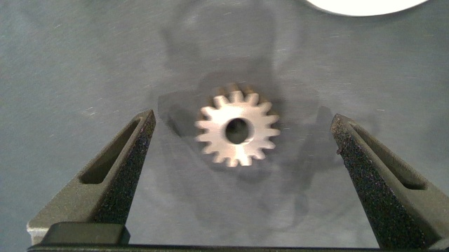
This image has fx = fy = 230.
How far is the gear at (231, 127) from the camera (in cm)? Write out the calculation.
Actual size ≈ 3.5 cm
Edges: (203, 129), (270, 126)
Apparent size = √((270 - 203)² + (129 - 126)²) = 67 px
Depth = focal length · actual size / apparent size = 230 · 3.5 / 67 = 12.0 cm
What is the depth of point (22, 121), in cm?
13.3
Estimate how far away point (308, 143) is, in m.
0.152
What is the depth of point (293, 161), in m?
0.156
